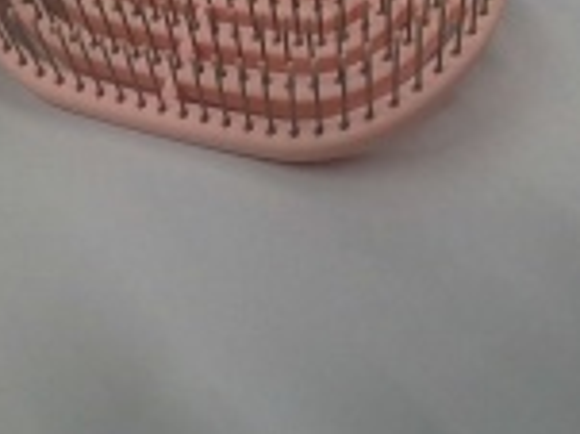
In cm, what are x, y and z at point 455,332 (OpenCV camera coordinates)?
(2.8, 1.9, 14.6)

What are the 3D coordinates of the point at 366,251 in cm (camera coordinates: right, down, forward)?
(1.4, 0.6, 15.6)

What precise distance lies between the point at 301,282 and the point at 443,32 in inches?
2.13

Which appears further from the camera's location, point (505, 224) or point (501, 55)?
point (501, 55)

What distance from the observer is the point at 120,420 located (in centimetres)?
14.1

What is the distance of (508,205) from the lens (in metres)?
0.159

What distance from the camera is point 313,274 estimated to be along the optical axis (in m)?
0.154

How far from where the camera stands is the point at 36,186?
0.168m

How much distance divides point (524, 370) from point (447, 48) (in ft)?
0.196

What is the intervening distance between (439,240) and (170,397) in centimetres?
5.6

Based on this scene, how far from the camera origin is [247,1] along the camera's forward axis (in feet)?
0.578

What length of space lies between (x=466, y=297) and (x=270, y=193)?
0.136 feet

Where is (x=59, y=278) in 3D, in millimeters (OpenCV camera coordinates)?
(-44, 12, 156)

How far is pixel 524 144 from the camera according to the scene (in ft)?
0.548

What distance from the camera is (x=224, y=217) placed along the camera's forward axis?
0.162m

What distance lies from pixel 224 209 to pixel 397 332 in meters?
0.041

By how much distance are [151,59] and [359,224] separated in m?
0.055

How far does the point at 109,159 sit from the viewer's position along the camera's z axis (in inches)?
6.71

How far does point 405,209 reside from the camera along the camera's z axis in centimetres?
16.0
